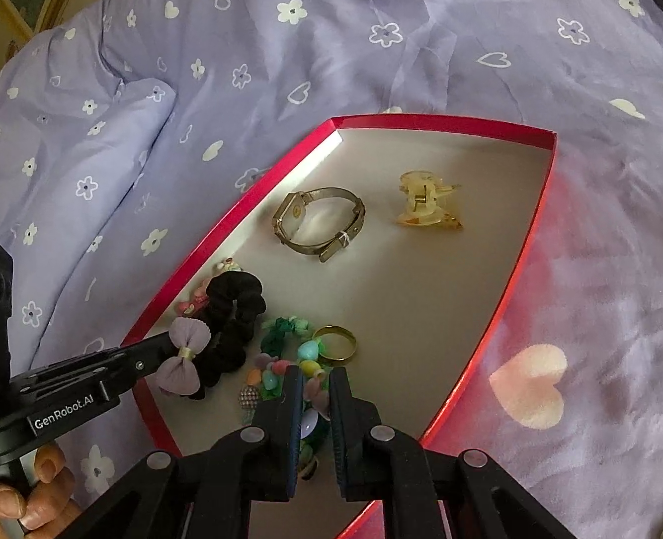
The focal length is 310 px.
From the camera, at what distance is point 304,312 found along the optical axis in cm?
17.7

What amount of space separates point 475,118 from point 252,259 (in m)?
0.20

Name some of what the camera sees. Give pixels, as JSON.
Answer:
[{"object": "plain gold ring", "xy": [335, 344]}]

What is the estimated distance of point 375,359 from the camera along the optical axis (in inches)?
5.52

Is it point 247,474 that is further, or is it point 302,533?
point 302,533

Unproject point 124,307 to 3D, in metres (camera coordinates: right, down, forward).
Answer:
(-0.217, 0.036, 0.267)

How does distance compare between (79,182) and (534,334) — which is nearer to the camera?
(534,334)

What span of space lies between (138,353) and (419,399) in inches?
5.83

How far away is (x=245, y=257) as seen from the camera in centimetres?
23.3

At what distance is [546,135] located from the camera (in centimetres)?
14.9

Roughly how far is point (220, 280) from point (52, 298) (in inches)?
17.28

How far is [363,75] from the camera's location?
1.020 ft

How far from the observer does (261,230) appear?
0.813 ft

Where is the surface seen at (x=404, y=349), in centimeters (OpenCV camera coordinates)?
(3.5, 3.7, 13.8)

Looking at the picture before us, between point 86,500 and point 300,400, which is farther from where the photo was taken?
point 86,500

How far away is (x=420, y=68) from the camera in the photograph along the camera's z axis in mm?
278

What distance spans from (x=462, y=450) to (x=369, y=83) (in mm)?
351

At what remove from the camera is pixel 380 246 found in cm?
18.5
